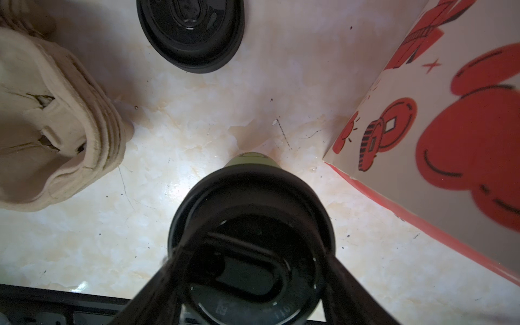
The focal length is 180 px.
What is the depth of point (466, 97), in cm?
8.0
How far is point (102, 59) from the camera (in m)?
0.178
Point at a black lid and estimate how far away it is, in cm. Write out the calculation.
Pixel: (194, 31)
Edge pixels: (146, 36), (242, 36)
Apparent size = 242 − 146 = 96 px
Actual size ≈ 8.1 cm
Distance from the camera = focal length × actual size / apparent size = 180 × 8.1 / 96 = 15.2 cm
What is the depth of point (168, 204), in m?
0.209
